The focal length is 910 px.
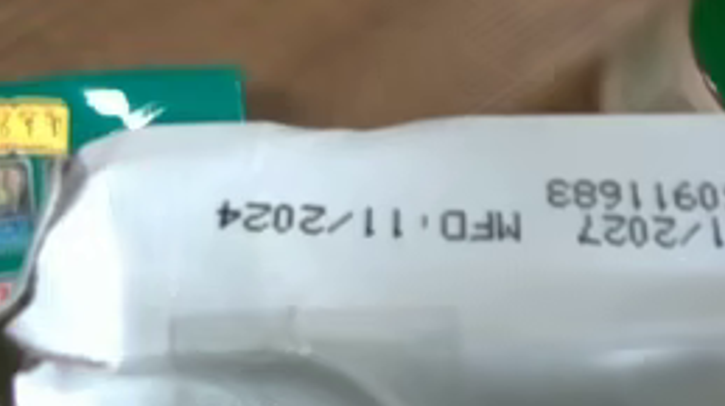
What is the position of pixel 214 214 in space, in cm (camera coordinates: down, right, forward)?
(0.1, -1.1, 7.2)

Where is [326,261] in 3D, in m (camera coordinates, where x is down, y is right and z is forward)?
(0.004, -0.002, 0.069)

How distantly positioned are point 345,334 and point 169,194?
18 millimetres

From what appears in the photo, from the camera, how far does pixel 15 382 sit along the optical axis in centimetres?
7.0

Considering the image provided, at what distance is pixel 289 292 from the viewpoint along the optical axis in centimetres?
6.8

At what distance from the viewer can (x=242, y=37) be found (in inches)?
10.79

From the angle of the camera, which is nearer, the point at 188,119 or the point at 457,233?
the point at 457,233

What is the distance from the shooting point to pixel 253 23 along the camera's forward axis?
0.276 m

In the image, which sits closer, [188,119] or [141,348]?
[141,348]

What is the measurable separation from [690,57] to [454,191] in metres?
0.179

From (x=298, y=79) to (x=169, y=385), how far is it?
0.211 metres

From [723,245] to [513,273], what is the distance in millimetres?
16

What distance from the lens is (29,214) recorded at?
21.4 cm

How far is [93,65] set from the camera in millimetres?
264

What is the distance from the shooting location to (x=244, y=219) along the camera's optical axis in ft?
0.234

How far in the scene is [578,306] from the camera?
64mm

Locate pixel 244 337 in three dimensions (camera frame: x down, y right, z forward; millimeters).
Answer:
(9, -8, 67)

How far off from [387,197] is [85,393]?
24 mm

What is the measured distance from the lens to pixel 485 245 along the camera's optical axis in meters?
0.067
